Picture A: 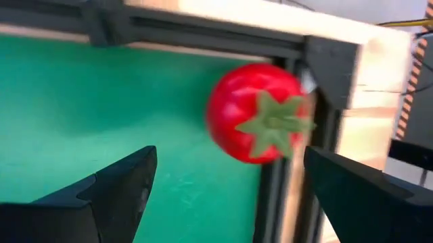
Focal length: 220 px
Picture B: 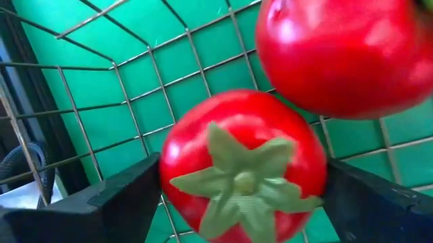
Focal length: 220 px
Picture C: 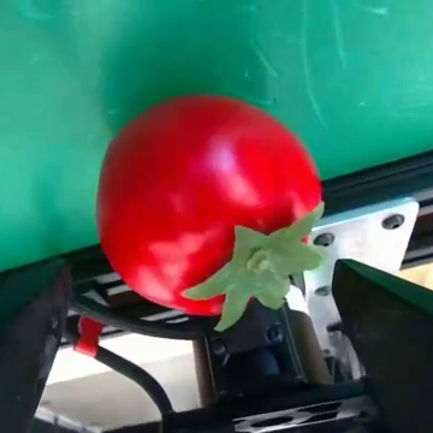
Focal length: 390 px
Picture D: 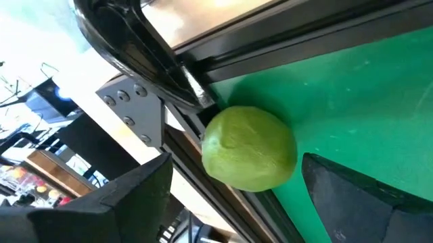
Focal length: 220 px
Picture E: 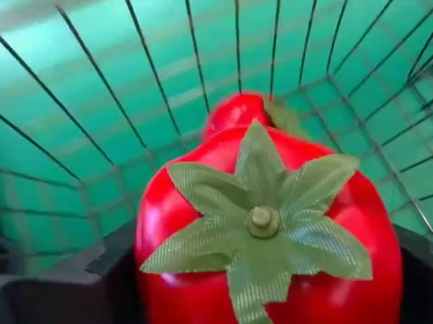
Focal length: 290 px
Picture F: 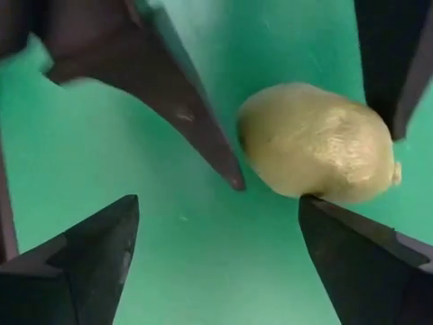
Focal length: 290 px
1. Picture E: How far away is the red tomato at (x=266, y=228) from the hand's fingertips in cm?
4.6 cm.
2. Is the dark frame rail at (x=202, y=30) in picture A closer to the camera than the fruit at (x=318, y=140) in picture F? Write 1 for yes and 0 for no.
0
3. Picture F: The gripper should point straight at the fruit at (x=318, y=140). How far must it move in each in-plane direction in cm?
Right by 3.0 cm / up by 2.8 cm.
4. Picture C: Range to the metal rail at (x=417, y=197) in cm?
18.3 cm.
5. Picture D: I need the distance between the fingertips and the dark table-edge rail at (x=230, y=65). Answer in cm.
4.7 cm.
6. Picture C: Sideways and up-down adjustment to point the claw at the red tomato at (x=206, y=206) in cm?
Left by 0.3 cm / up by 2.3 cm.
